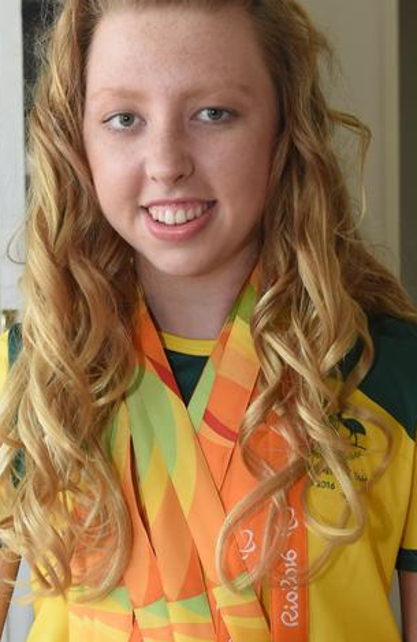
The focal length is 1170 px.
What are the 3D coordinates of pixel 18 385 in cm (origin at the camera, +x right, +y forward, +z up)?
(-19, 115, -6)

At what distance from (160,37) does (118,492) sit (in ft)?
1.43

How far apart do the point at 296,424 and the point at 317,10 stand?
2.03 metres

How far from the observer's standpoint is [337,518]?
3.63 feet

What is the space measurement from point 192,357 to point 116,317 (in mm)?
87

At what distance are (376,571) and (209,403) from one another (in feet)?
0.76

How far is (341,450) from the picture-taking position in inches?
43.6

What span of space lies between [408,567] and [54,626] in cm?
36

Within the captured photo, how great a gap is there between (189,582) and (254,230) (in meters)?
0.37

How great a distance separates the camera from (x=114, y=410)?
117cm

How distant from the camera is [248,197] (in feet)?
3.70

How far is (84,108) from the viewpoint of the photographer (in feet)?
3.95

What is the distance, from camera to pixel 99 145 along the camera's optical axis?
1.15m

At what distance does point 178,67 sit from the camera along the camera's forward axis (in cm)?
111

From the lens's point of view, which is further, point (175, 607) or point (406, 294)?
point (406, 294)

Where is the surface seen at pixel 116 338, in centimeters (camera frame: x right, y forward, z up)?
(-9, 119, -2)

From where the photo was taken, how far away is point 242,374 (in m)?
1.16

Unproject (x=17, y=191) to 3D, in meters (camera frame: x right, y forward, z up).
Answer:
(-0.35, 2.17, 0.24)

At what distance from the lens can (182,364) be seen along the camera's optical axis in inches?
47.4

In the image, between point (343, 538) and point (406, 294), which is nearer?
point (343, 538)
